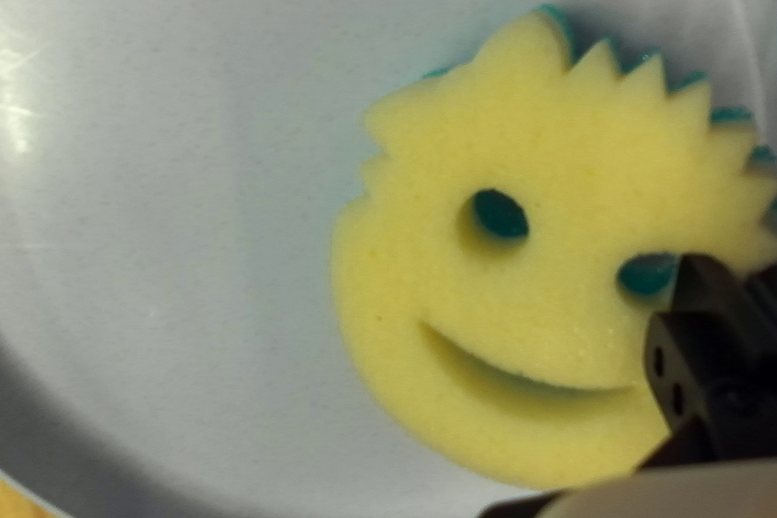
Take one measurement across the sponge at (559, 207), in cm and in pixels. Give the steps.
Actual size ≈ 9.9 cm
Edge pixels: (412, 434), (659, 55)
Apparent size = √((659 - 412)² + (434 - 55)²) = 452 px
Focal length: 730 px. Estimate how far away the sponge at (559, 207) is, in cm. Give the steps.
Depth = focal length × actual size / apparent size = 730 × 9.9 / 452 = 16.0 cm
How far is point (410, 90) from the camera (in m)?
0.15
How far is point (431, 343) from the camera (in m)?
0.17
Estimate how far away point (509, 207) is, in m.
0.17
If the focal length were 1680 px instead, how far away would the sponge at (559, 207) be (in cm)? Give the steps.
Depth = focal length × actual size / apparent size = 1680 × 9.9 / 452 = 36.8 cm
